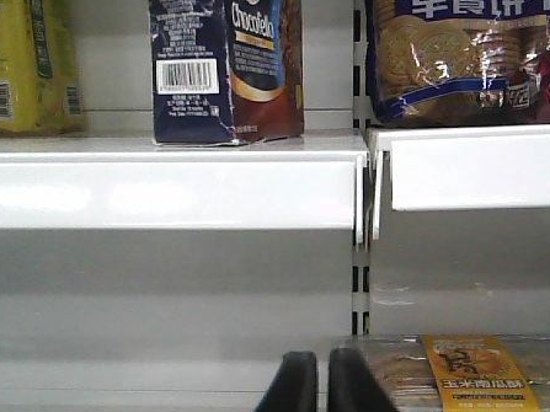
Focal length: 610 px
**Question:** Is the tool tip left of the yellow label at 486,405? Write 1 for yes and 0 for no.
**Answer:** 1

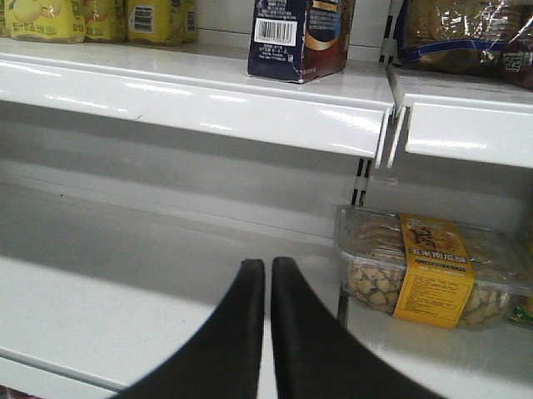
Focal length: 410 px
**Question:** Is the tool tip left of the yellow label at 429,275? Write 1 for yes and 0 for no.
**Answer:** 1

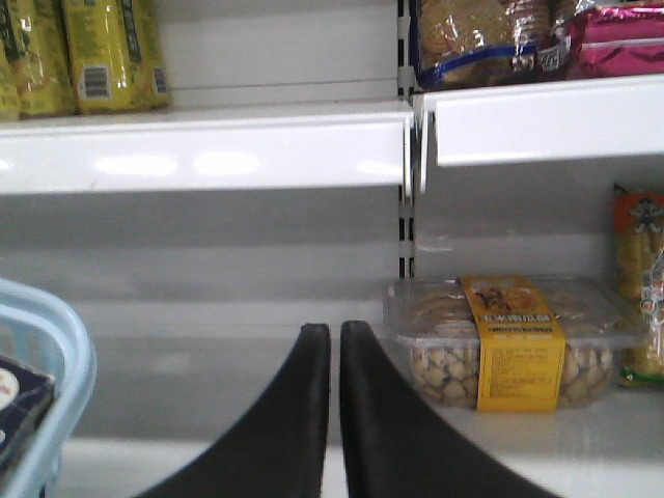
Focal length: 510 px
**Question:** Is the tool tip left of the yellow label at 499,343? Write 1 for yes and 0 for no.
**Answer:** 1

